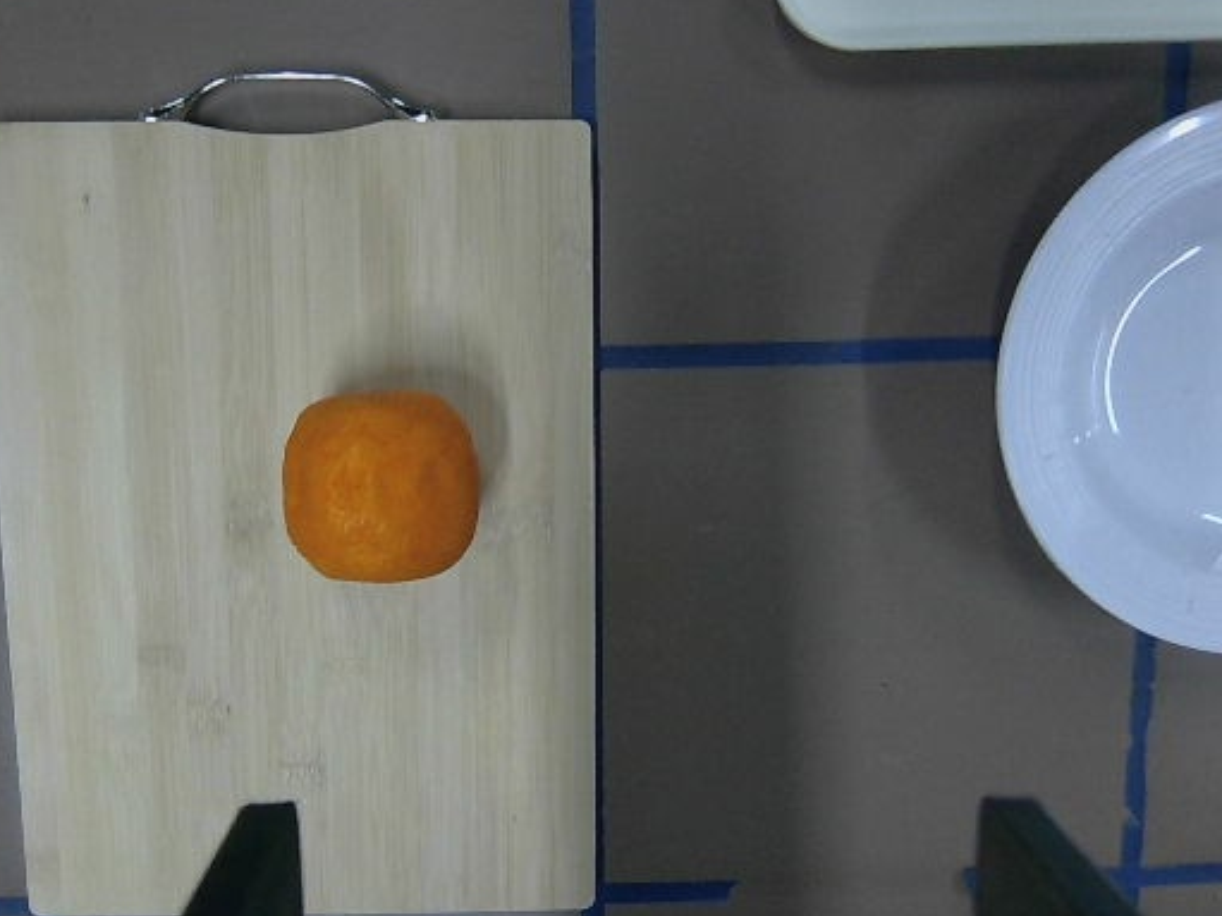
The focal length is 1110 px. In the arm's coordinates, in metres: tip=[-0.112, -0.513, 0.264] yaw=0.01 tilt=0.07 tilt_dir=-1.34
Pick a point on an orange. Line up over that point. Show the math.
Orange: pixel (379, 474)
Spot straight below the gripper: (564, 466)
Gap right in the picture ≈ -0.062 m
Gap up in the picture ≈ 0.010 m
Picture right, in the arm's axes = (cos(yaw), sin(yaw)) = (cos(0.01), sin(0.01)) = (1.000, 0.010)
Picture up, in the arm's axes = (-sin(yaw), cos(yaw)) = (-0.010, 1.000)
Move = gap right * picture right + gap up * picture up = -0.062 * (1.000, 0.010) + 0.010 * (-0.010, 1.000) = (-0.062, 0.009) m
Target = tip + move = (-0.112, -0.513) + (-0.062, 0.009) = (-0.174, -0.504) m
Length of the move = sqrt((-0.062)^2 + 0.009^2) = 0.063 m
Lined up before moving (within 0.02 m)? 0.063 >= 0.02, so no
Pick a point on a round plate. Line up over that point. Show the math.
Round plate: pixel (1149, 362)
Spot straight below the gripper: (564, 466)
Gap right in the picture ≈ 0.214 m
Gap up in the picture ≈ 0.037 m
Picture right, in the arm's axes = (cos(yaw), sin(yaw)) = (cos(0.01), sin(0.01)) = (1.000, 0.010)
Picture up, in the arm's axes = (-sin(yaw), cos(yaw)) = (-0.010, 1.000)
Move = gap right * picture right + gap up * picture up = 0.214 * (1.000, 0.010) + 0.037 * (-0.010, 1.000) = (0.214, 0.039) m
Target = tip + move = (-0.112, -0.513) + (0.214, 0.039) = (0.102, -0.474) m
Length of the move = sqrt(0.214^2 + 0.039^2) = 0.218 m
Lined up before moving (within 0.02 m)? 0.218 >= 0.02, so no
